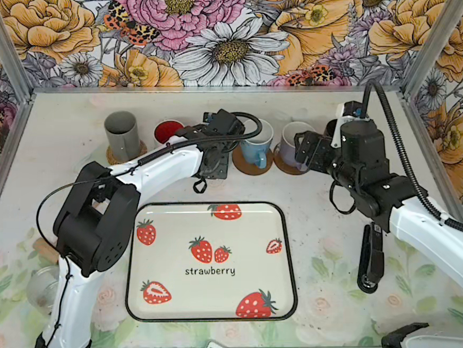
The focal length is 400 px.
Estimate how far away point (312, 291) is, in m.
0.855
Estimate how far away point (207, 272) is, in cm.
88.1
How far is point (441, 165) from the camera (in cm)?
113.0
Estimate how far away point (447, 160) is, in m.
1.106
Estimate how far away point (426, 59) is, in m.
1.178
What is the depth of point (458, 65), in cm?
106.2
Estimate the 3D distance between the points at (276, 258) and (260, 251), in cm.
3.7
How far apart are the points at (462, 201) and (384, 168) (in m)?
0.565
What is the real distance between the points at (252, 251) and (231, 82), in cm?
56.2
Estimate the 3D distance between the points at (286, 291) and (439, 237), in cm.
41.0
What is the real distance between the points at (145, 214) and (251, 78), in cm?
56.1
